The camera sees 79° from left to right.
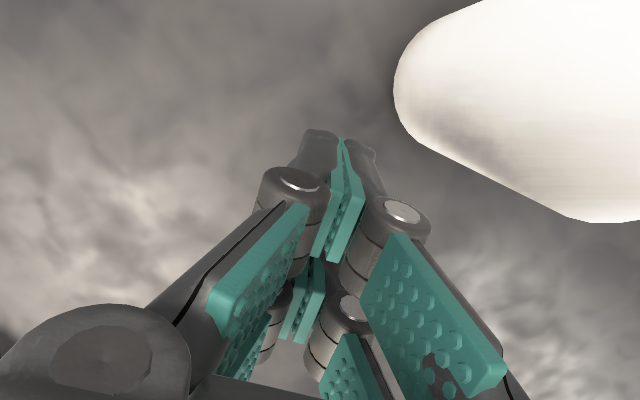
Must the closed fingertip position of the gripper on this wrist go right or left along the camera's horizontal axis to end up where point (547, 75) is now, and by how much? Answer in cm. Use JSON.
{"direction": "right", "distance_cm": 4.4}

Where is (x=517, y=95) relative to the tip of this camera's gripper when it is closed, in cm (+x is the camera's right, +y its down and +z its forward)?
(4.1, -2.8, -4.9)

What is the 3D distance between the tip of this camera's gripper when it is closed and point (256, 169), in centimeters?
7.8

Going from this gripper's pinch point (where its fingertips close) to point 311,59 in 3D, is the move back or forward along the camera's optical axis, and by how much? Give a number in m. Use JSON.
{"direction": "forward", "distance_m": 0.045}

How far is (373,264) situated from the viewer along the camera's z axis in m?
0.09

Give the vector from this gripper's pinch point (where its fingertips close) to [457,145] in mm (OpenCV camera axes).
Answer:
(42, -23, -11)

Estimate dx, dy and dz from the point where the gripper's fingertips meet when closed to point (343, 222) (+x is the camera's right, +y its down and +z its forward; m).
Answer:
(0.007, -0.001, -0.034)

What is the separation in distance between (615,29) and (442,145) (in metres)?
0.07

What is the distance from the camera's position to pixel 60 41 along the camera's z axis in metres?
0.17

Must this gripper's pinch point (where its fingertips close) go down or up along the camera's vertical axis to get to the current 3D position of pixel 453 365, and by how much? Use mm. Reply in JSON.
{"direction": "down", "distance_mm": 19}

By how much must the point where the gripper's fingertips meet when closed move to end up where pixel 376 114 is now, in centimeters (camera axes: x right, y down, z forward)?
(2.8, -4.7, 5.6)

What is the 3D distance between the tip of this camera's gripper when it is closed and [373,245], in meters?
0.04

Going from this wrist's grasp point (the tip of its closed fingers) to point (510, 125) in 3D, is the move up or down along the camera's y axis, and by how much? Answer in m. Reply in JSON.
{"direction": "up", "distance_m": 0.023}

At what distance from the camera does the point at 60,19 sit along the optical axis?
0.17 m

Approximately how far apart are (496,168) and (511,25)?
0.03 meters

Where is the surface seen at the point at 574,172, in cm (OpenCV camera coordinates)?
(5.0, -0.5, 7.7)

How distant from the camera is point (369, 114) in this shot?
18.5cm

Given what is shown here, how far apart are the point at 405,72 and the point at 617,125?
9.8 centimetres

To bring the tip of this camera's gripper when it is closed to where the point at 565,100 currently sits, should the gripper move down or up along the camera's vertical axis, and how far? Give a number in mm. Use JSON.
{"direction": "up", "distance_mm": 25}

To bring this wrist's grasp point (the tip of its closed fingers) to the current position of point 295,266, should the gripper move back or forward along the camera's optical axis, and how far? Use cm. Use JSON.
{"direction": "back", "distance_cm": 4.0}
